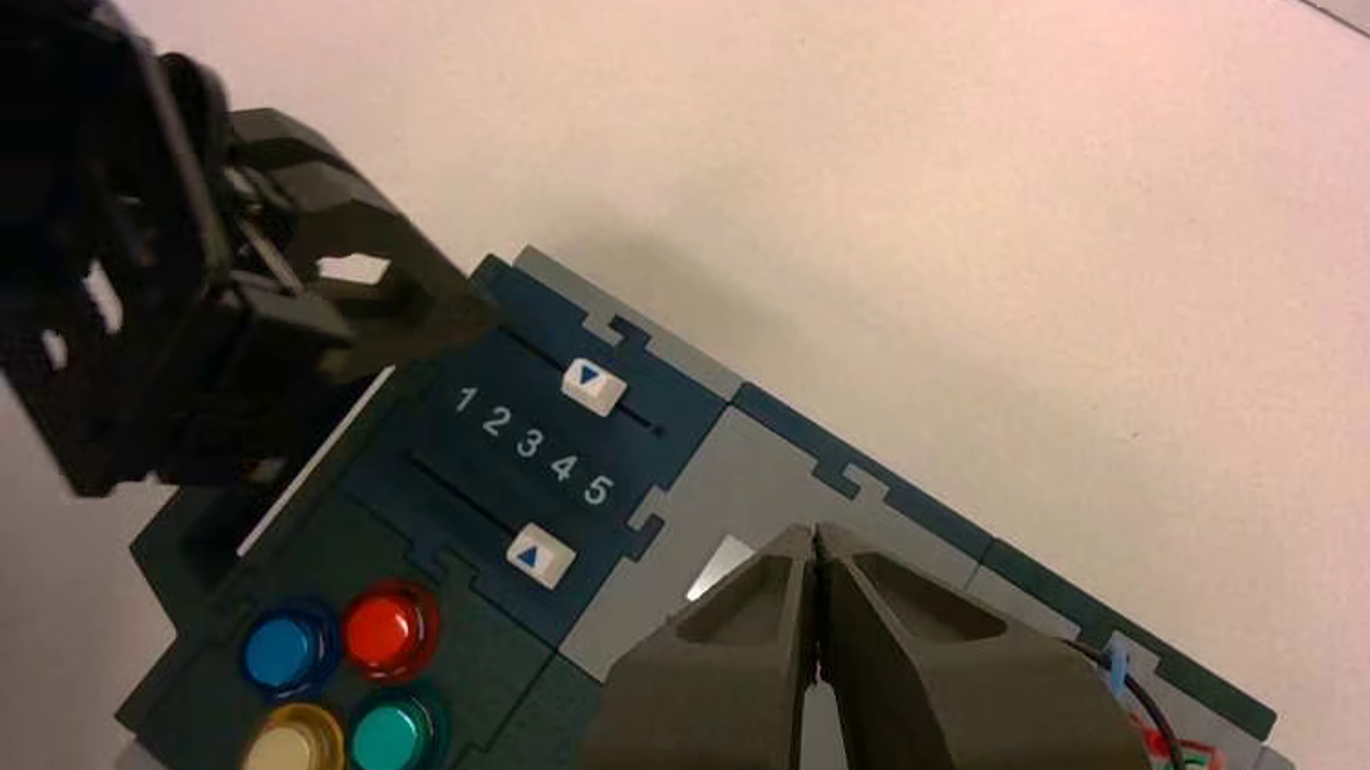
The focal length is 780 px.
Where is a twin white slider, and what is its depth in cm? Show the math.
Position in the image: (542, 556)
Edge pixels: (515, 538), (565, 573)
Size in pixels = sqrt((565 - 515)^2 + (573 - 538)^2) = 61 px
Physical size: about 1.9 cm
Distance from the camera = focal length * physical size / size in pixels = 780 * 1.9 / 61 = 24.3 cm
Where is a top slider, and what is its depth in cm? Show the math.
Position in the image: (591, 383)
Edge pixels: (568, 369), (616, 402)
Size in pixels = sqrt((616 - 568)^2 + (402 - 369)^2) = 58 px
Physical size: about 1.9 cm
Distance from the camera = focal length * physical size / size in pixels = 780 * 1.9 / 58 = 25.6 cm
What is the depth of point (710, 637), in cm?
9.1
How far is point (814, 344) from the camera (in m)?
0.363
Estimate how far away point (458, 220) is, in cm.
39.0
